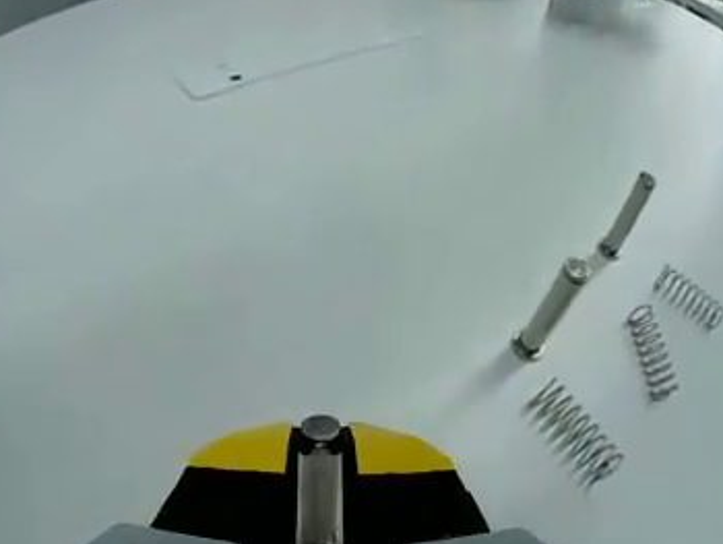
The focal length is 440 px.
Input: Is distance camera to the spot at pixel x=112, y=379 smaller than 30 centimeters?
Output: yes
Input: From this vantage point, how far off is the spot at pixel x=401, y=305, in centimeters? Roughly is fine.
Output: 21 centimeters
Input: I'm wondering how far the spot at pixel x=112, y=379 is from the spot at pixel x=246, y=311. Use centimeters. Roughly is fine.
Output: 7 centimeters
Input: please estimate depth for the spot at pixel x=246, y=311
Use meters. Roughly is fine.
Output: 0.21 meters
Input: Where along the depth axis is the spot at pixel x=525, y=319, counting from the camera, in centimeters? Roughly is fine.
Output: 21 centimeters
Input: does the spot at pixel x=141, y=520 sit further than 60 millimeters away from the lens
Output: yes
